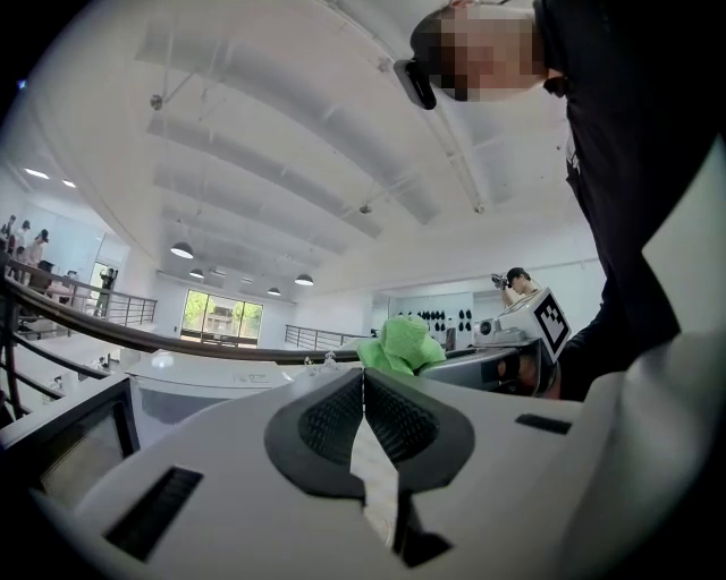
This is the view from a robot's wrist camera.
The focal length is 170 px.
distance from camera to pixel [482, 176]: 1.91 m
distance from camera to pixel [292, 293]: 5.92 m
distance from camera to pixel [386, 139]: 1.86 m
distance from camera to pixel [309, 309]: 5.67 m
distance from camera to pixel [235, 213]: 3.07 m
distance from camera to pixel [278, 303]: 5.71 m
